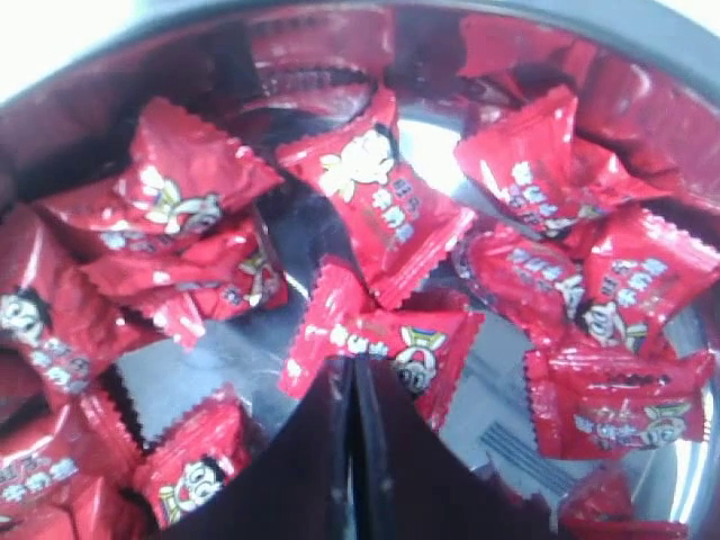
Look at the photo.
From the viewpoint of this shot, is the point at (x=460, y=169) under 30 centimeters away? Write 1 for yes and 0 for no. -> 1
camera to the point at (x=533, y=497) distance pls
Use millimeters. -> Looks like 152 millimeters.
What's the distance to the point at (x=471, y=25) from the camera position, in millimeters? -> Depth: 89 millimeters.
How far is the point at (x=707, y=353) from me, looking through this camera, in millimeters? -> Approximately 129 millimeters.
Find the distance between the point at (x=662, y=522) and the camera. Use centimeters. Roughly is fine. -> Depth: 14 centimeters.
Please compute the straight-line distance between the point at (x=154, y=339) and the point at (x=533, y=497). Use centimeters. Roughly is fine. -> 11 centimeters
